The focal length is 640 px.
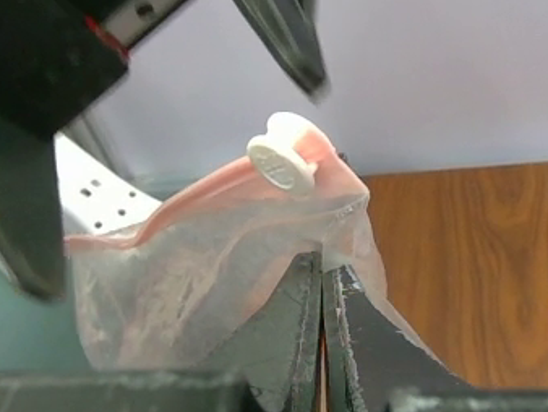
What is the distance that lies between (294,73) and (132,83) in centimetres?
64.2

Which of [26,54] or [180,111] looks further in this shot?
[180,111]

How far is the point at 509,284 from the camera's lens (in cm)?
53.1

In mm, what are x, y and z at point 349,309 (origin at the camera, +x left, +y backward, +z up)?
(-13, -105, -17)

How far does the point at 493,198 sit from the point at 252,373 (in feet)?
1.910

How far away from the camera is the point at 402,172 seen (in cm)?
73.2

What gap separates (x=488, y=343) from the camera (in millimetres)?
496

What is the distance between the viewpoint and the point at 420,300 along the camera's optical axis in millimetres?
551

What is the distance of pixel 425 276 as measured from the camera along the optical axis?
0.571 meters

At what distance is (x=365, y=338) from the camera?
0.302 ft

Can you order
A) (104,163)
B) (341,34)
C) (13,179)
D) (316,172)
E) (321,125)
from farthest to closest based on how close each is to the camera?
1. (104,163)
2. (321,125)
3. (341,34)
4. (13,179)
5. (316,172)

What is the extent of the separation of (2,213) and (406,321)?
41.7 centimetres

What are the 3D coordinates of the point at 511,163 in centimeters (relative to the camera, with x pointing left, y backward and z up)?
(-26.2, -68.3, 4.7)

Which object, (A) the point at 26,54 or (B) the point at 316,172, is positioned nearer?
(B) the point at 316,172

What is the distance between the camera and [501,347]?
1.600ft

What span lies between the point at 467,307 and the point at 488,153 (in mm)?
222

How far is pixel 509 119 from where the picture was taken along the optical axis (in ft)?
2.134
